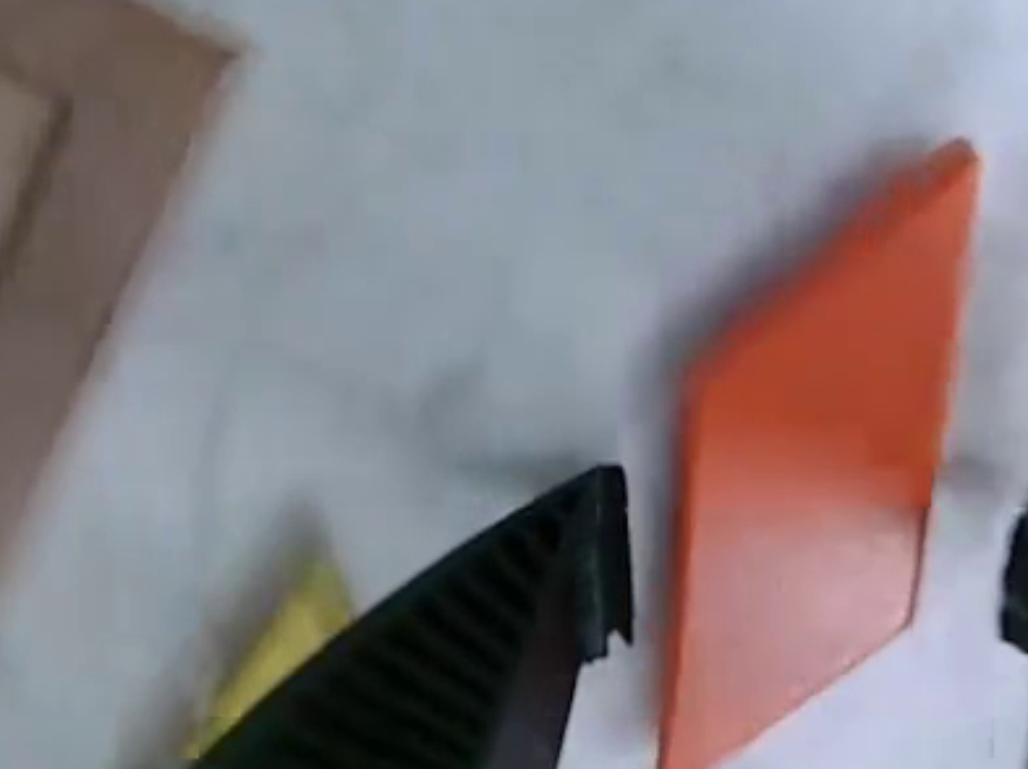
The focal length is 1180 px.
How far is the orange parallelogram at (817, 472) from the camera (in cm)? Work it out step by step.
Real size ≈ 2.6 cm
Opposite edges: (675, 453), (931, 488)
Apparent size = √((931 - 675)² + (488 - 453)²) = 258 px
Depth = focal length × real size / apparent size = 1180 × 2.6 / 258 = 11.9 cm
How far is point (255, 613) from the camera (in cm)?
12.7
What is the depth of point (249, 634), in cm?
12.8
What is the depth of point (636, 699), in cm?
13.2
